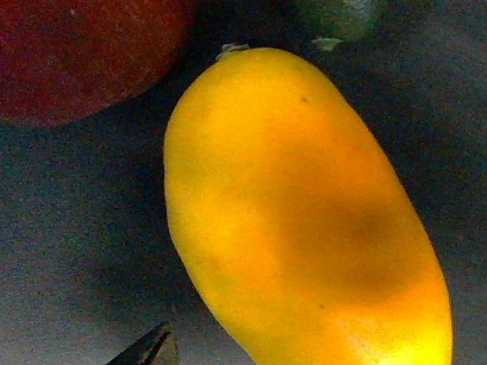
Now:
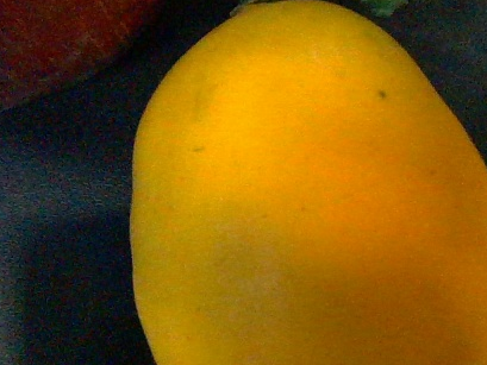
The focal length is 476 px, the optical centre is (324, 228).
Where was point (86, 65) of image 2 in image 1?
[144, 85]
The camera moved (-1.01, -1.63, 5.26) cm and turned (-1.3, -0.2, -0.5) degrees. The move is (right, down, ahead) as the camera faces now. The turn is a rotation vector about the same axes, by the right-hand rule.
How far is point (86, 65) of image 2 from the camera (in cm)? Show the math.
In image 1: (144, 85)
Lens distortion: small
Corrected for the turn = (144, 85) rotated by (1.3, 0.2, 0.5) degrees = (146, 72)
Shift in x = 146 - 86 = 60 px
Pixels from centre = 146 - 324 = -178 px
Depth = (focal length · move right - pixels from centre · move ahead) / shift = (476 · (-1.01) - (-178) · 5.26) / 60 = (-480.76 - (-936.28)) / 60 = 455.52 / 60 = 7.6 cm
